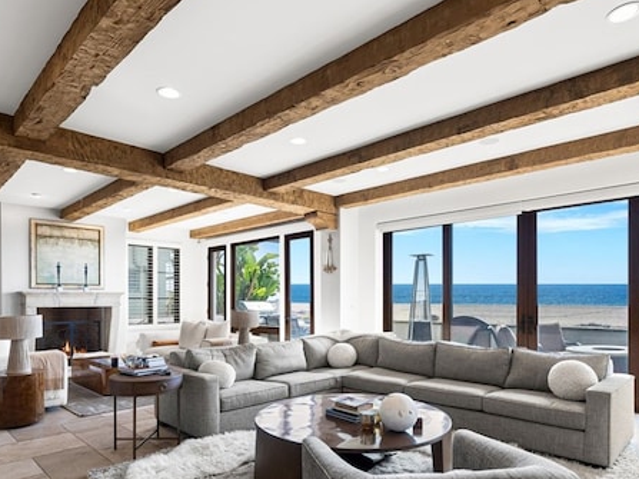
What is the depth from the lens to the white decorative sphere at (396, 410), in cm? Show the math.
Opposite edges: (378, 412), (418, 412)
True size across the view ≈ 24.2 cm
Size in the image = 418 − 378 = 40 px
Focal length ≈ 460 px
Distance from the camera = focal length × true size ÷ size in the image = 460 × 24.2 ÷ 40 = 278.3 cm
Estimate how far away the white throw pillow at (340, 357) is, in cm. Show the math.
Opposite edges: (326, 355), (357, 355)
True size across the view ≈ 35.6 cm
Size in the image = 357 − 326 = 31 px
Distance from the camera = focal length × true size ÷ size in the image = 460 × 35.6 ÷ 31 = 528.3 cm
